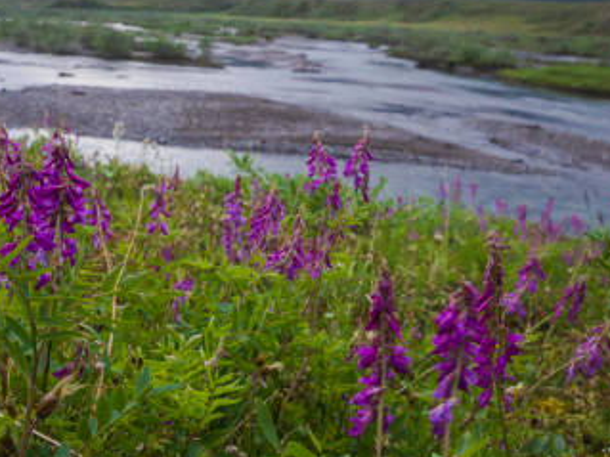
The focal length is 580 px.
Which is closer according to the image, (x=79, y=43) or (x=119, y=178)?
(x=119, y=178)

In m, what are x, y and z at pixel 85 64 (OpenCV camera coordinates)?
(-10.77, -8.05, 26.85)

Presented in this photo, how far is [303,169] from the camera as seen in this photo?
11886 millimetres

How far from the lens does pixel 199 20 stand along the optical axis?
6714cm

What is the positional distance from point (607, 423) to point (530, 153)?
1368cm

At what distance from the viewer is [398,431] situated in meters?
2.14

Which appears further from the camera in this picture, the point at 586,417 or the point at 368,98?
the point at 368,98

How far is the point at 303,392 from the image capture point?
2523 mm

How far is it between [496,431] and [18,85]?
20149mm

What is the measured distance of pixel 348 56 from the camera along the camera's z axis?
42.0 metres

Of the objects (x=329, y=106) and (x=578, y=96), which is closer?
(x=329, y=106)

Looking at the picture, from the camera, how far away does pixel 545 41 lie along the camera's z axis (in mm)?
59394

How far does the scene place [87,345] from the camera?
201 cm

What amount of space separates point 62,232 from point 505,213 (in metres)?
9.95

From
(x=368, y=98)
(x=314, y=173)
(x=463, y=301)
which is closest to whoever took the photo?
(x=463, y=301)

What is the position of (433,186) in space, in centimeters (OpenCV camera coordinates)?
(257, -90, 1226)

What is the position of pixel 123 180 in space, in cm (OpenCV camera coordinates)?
(-229, -60, 705)

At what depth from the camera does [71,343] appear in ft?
7.61

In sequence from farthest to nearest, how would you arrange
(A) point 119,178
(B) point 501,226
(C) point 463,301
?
(A) point 119,178 → (B) point 501,226 → (C) point 463,301

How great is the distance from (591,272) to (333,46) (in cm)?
4802

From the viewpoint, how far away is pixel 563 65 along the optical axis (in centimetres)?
3890

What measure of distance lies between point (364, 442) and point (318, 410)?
0.39m

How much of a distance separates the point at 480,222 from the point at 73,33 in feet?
109
